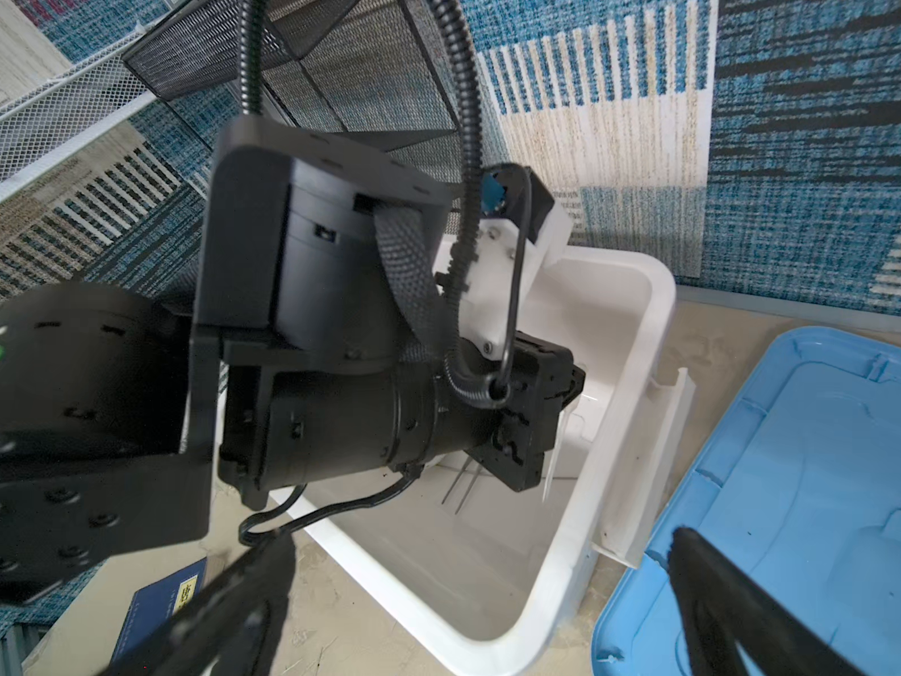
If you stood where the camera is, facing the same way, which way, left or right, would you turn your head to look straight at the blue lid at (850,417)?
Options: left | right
right
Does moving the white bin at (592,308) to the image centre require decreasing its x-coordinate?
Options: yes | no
yes
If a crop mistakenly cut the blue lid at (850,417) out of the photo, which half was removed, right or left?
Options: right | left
right
